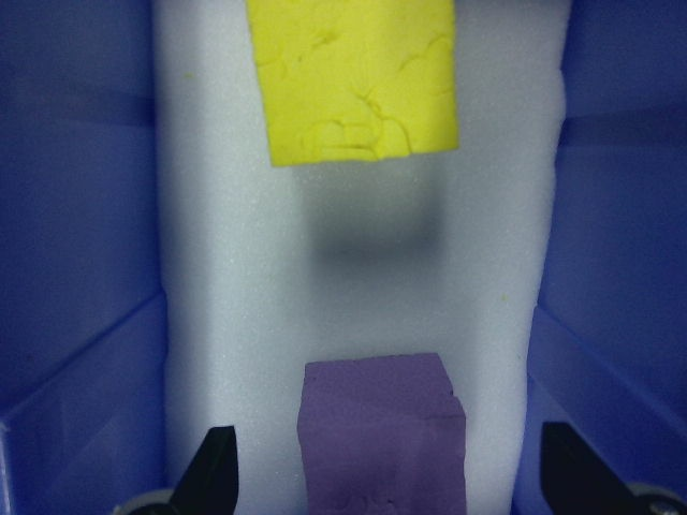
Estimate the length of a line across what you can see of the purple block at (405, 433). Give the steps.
Physical span ≈ 6.2 cm
Endpoints: (298, 435), (465, 433)
Apparent span = √((465 − 298)² + (435 − 433)²) = 167 px
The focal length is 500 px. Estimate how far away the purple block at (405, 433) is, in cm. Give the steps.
Depth = focal length × physical span ÷ apparent span = 500 × 6.2 ÷ 167 = 18.6 cm
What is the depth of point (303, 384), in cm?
21.3
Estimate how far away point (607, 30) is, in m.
0.177
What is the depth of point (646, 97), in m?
0.156
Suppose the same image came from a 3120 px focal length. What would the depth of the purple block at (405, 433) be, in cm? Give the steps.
Depth = focal length × physical span ÷ apparent span = 3120 × 6.2 ÷ 167 = 115.8 cm
